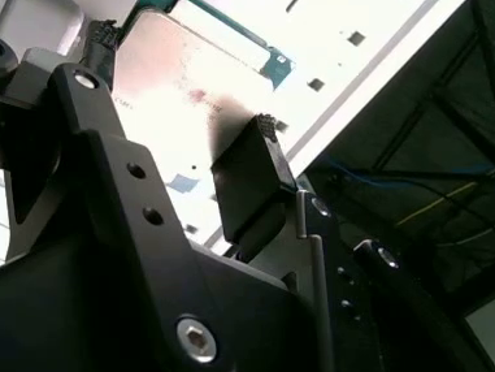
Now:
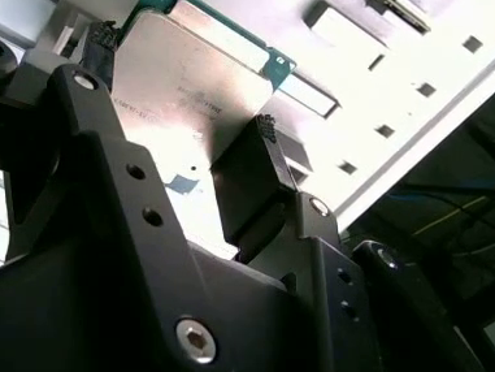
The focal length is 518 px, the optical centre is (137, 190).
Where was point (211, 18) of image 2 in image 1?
moved
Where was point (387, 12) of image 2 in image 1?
out of view
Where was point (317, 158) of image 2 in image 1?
hidden
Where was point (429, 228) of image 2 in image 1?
[412, 217]
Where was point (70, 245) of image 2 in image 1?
on the gripper
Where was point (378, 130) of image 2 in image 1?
[308, 83]
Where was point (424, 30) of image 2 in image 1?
out of view
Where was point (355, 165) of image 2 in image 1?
[286, 122]
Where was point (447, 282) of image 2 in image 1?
[432, 273]
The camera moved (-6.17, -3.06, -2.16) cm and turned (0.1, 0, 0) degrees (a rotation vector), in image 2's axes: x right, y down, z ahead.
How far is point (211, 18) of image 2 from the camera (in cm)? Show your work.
Same point in image 1: it moved, so can't triangulate
Depth by eye: about 14.1 cm
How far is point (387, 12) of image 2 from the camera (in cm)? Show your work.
Same point in image 1: out of view, so can't triangulate
Depth by eye: about 30.7 cm
